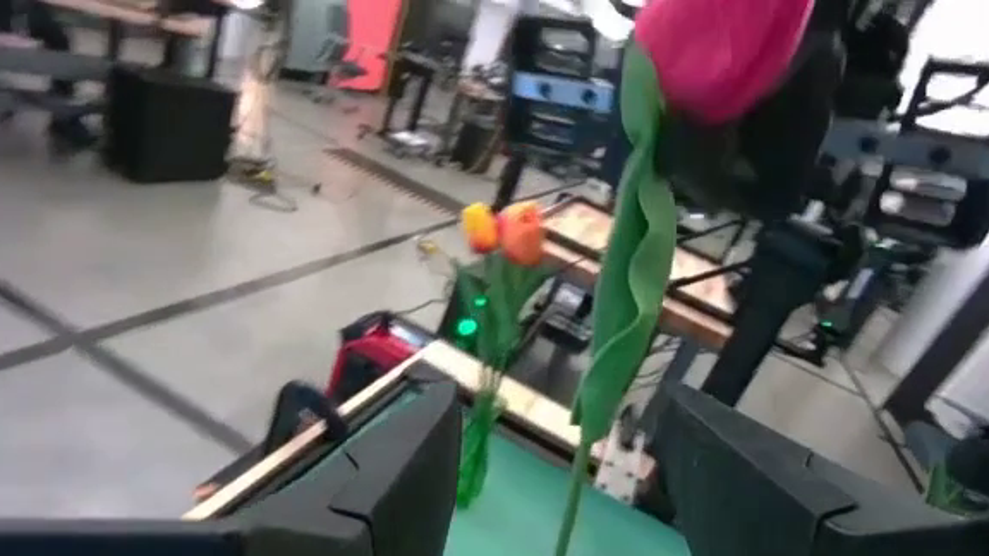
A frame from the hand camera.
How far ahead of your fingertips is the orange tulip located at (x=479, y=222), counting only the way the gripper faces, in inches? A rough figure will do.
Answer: 16 in
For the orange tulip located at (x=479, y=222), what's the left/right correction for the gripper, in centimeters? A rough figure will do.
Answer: left by 4 cm
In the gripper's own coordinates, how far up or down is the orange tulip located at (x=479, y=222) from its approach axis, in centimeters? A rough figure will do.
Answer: down by 4 cm
